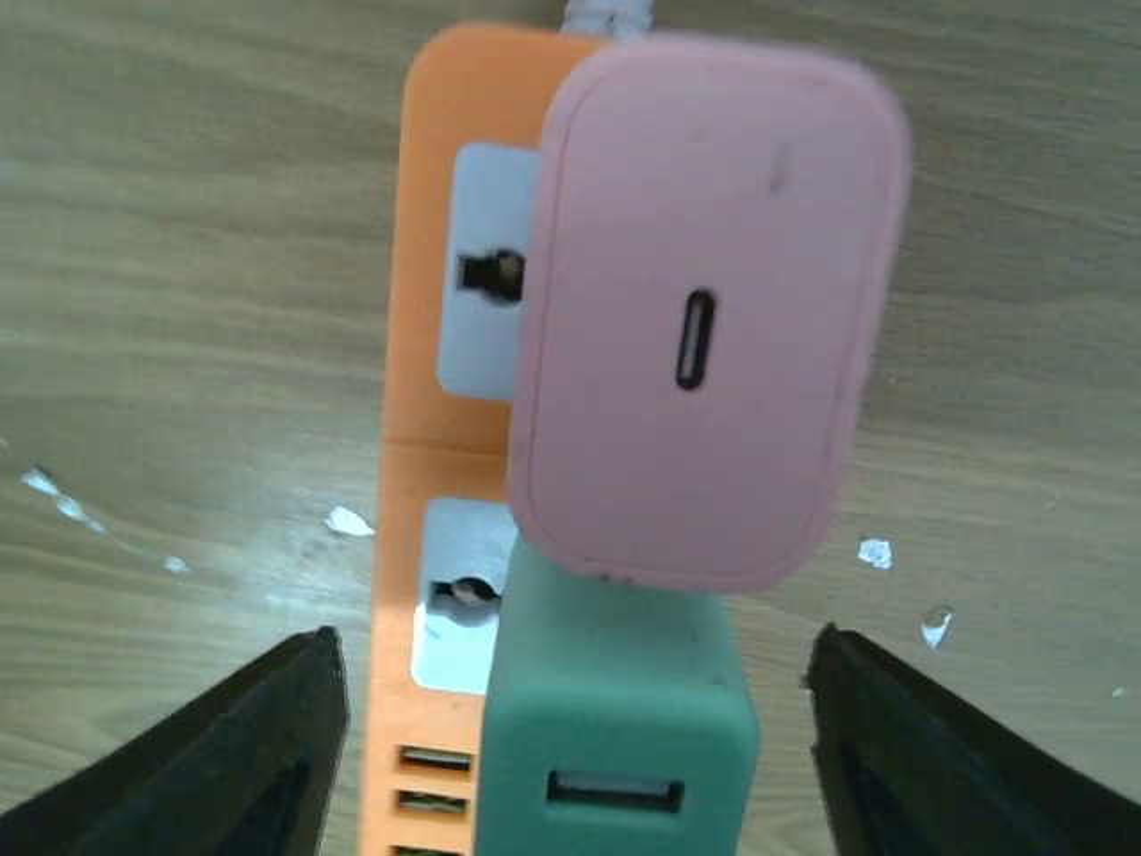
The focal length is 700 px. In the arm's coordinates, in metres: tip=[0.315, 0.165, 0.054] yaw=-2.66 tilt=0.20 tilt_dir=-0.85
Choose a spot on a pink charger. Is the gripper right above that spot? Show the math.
Pink charger: pixel (722, 191)
Where the gripper would land: (576, 670)
Offset right in the picture ~ 0.013 m
Offset up in the picture ~ 0.061 m
Picture right, in the arm's axes = (cos(yaw), sin(yaw)) = (cos(-2.66), sin(-2.66)) = (-0.886, -0.463)
Picture up, in the arm's axes = (-sin(yaw), cos(yaw)) = (0.463, -0.886)
Move = offset right * picture right + offset up * picture up = 0.013 * (-0.886, -0.463) + 0.061 * (0.463, -0.886) = (0.017, -0.060) m
New position = tip + move = (0.315, 0.165) + (0.017, -0.060) = (0.332, 0.105) m
Distance to move = sqrt(0.017**2 + (-0.060)**2) = 0.062 m
Lined up (within 0.02 m)? 0.062 >= 0.02, so no
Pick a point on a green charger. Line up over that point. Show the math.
Green charger: pixel (619, 749)
Where the gripper would land: (576, 670)
Offset right in the picture ~ 0.005 m
Offset up in the picture ~ 0.013 m (measured in the arm's xy plane; from this camera angle, the point appears below the landing spot)
Picture right, in the arm's axes = (cos(yaw), sin(yaw)) = (cos(-2.66), sin(-2.66)) = (-0.886, -0.463)
Picture up, in the arm's axes = (-sin(yaw), cos(yaw)) = (0.463, -0.886)
Move = offset right * picture right + offset up * picture up = 0.005 * (-0.886, -0.463) + 0.013 * (0.463, -0.886) = (0.002, -0.014) m
New position = tip + move = (0.315, 0.165) + (0.002, -0.014) = (0.317, 0.151) m
Distance to move = sqrt(0.002**2 + (-0.014)**2) = 0.014 m
Lined up before moving (within 0.02 m)? 0.014 < 0.02, so yes
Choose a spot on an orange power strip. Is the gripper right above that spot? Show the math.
Orange power strip: pixel (485, 81)
Where the gripper would land: (576, 670)
Offset right in the picture ~ -0.011 m
Offset up in the picture ~ 0.077 m
Picture right, in the arm's axes = (cos(yaw), sin(yaw)) = (cos(-2.66), sin(-2.66)) = (-0.886, -0.463)
Picture up, in the arm's axes = (-sin(yaw), cos(yaw)) = (0.463, -0.886)
Move = offset right * picture right + offset up * picture up = -0.011 * (-0.886, -0.463) + 0.077 * (0.463, -0.886) = (0.045, -0.063) m
New position = tip + move = (0.315, 0.165) + (0.045, -0.063) = (0.360, 0.102) m
Distance to move = sqrt(0.045**2 + (-0.063)**2) = 0.077 m
Lined up (within 0.02 m)? 0.077 >= 0.02, so no
